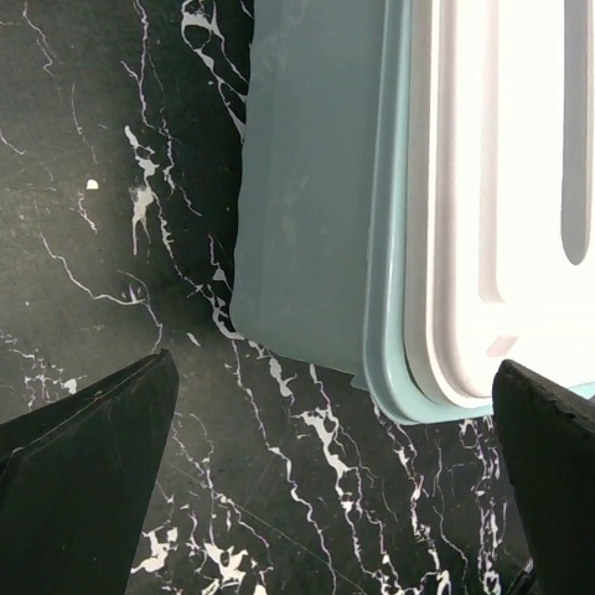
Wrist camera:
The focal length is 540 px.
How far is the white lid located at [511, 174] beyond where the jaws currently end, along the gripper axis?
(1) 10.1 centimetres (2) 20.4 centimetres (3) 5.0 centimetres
1
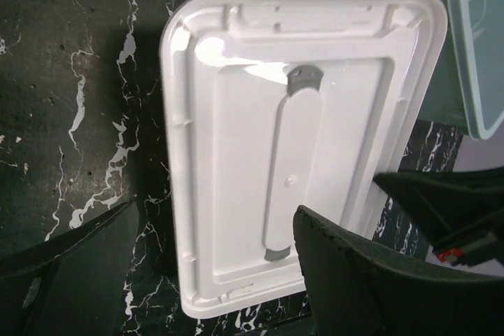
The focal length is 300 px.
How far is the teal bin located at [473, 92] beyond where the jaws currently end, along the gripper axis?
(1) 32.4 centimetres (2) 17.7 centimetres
2
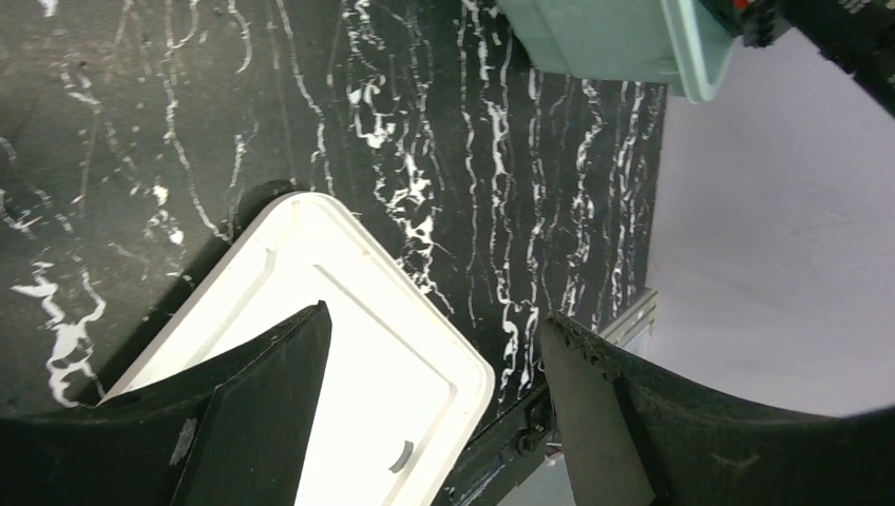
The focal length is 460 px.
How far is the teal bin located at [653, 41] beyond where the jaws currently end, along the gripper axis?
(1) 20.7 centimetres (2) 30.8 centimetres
1
